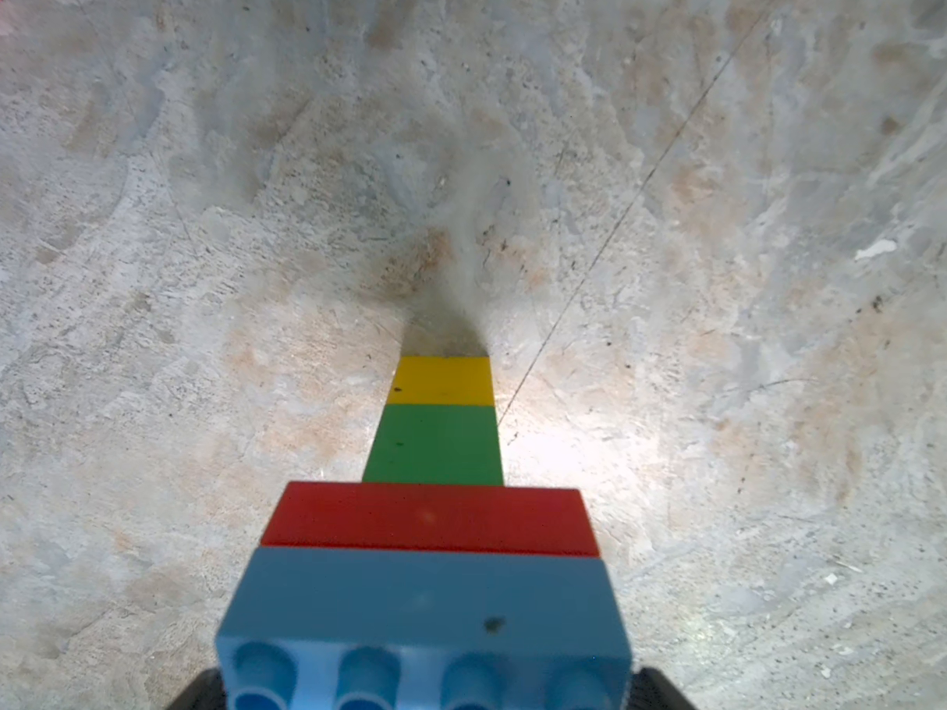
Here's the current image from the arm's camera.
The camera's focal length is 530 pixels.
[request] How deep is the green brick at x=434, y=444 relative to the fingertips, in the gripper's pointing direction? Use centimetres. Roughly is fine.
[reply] About 5 centimetres along the axis.
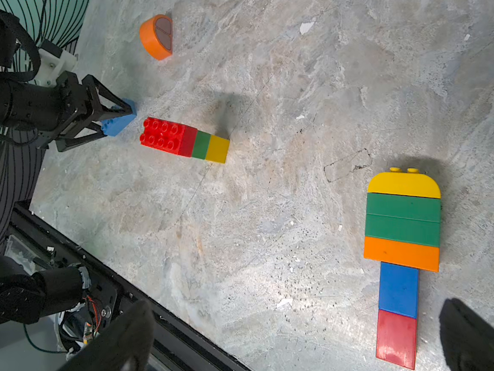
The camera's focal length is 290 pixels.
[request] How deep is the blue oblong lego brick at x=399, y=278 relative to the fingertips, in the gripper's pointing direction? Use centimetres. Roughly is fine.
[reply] About 12 centimetres along the axis.
